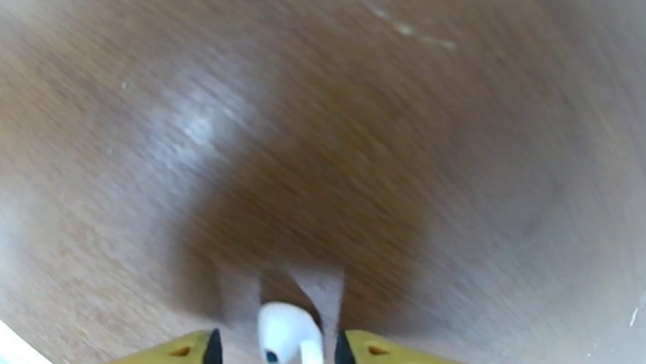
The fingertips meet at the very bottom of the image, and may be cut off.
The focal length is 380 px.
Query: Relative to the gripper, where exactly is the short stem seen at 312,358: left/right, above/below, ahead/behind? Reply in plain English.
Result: 0.2 inches right, 0.3 inches down and 0.0 inches back to reach the short stem seen at 312,358.
